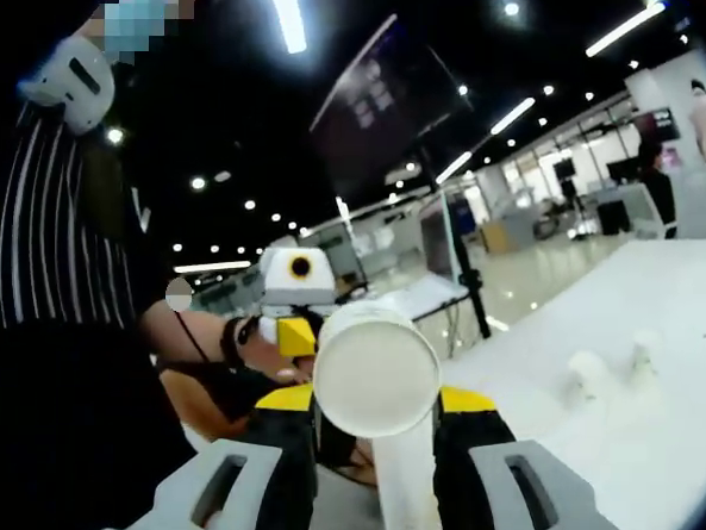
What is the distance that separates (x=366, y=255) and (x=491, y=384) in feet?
16.585

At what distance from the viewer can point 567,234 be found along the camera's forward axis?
12.677 feet

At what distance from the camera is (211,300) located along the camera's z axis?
558.0 centimetres

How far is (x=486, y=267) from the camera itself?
14.970 feet

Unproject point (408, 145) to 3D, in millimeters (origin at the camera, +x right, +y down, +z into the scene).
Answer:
(130, -289, 552)

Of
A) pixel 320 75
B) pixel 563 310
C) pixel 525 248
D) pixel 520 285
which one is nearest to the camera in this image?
pixel 563 310

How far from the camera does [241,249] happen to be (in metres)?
5.549

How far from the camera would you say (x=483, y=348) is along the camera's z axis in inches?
20.91

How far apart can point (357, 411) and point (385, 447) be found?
14.56 inches

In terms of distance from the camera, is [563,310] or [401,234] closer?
[563,310]

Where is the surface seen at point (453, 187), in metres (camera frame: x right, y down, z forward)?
(2.249, -1.797, 5.269)

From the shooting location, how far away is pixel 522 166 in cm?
436.6

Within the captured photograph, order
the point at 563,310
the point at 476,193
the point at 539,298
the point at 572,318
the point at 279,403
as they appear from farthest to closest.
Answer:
the point at 476,193 → the point at 539,298 → the point at 563,310 → the point at 572,318 → the point at 279,403

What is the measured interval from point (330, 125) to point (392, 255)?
4738 mm

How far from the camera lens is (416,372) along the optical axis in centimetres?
8.8

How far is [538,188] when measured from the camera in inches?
165.93

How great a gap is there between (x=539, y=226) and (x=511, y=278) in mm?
2001

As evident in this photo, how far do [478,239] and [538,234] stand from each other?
141.9 cm

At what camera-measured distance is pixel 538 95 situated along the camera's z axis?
266.8cm

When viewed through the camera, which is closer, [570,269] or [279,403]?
[279,403]

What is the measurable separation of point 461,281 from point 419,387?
67.8 cm

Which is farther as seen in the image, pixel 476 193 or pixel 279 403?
pixel 476 193

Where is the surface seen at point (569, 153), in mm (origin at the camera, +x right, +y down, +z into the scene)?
(4550, -2519, 3513)
